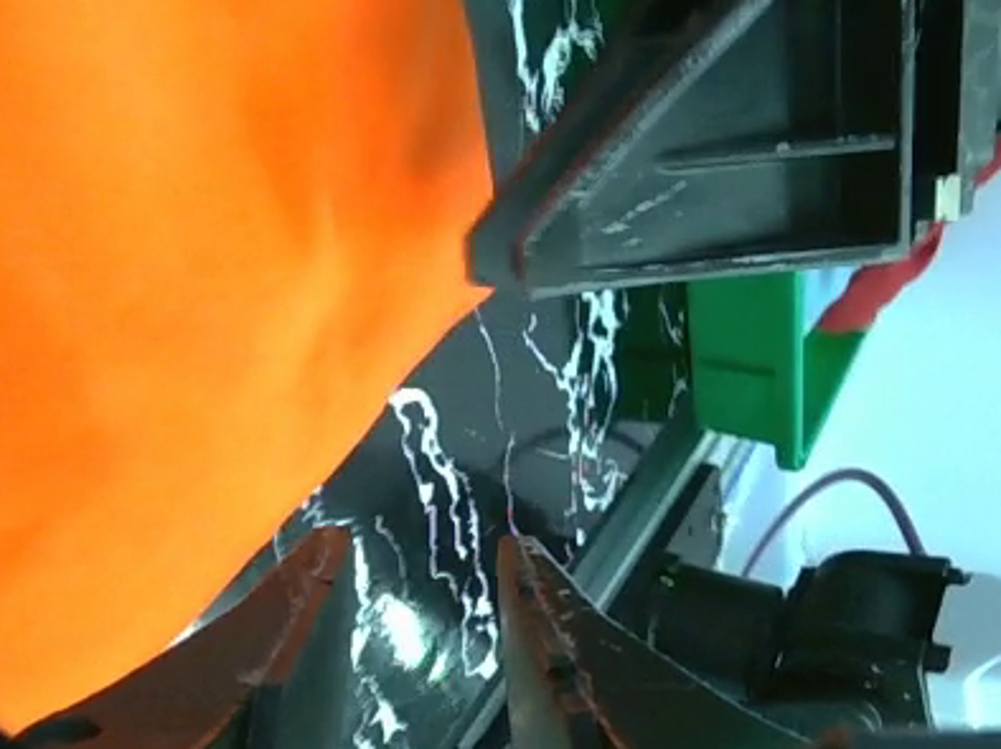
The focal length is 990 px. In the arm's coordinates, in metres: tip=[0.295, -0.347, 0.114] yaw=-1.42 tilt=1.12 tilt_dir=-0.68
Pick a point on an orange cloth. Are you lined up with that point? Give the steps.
Orange cloth: pixel (54, 145)
Going straight down, the gripper lands at: (103, 485)
Gap right in the picture ≈ -0.006 m
Gap up in the picture ≈ 0.062 m
Picture right, in the arm's axes = (cos(yaw), sin(yaw)) = (cos(-1.42), sin(-1.42)) = (0.150, -0.989)
Picture up, in the arm's axes = (-sin(yaw), cos(yaw)) = (0.989, 0.150)
Move = gap right * picture right + gap up * picture up = -0.006 * (0.150, -0.989) + 0.062 * (0.989, 0.150) = (0.060, 0.015) m
New position = tip + move = (0.295, -0.347) + (0.060, 0.015) = (0.355, -0.332) m
Length of the move = sqrt(0.060^2 + 0.015^2) = 0.062 m
Lined up (within 0.02 m)? 0.062 >= 0.02, so no
